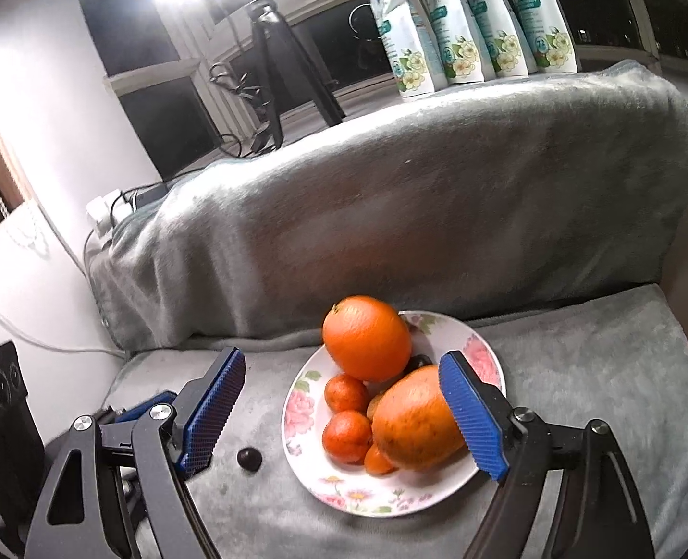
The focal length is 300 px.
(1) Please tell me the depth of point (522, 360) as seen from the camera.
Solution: Roughly 20.8 centimetres from the viewpoint.
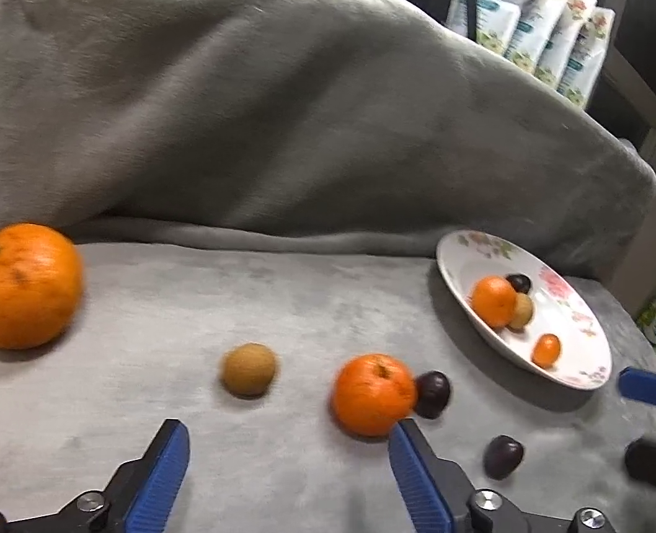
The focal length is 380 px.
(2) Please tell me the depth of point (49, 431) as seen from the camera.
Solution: Roughly 12.4 centimetres from the viewpoint.
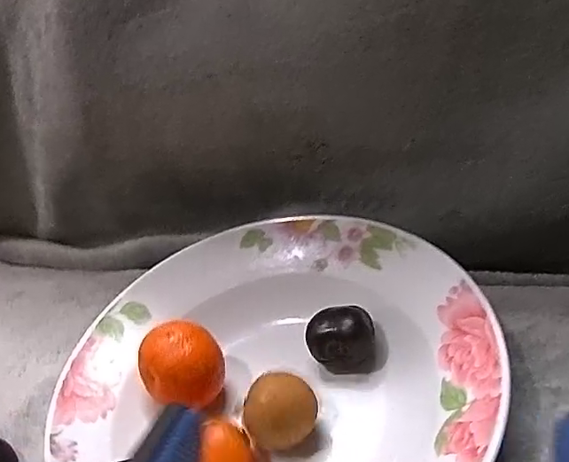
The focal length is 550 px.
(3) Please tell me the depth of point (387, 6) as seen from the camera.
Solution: Roughly 18.3 centimetres from the viewpoint.
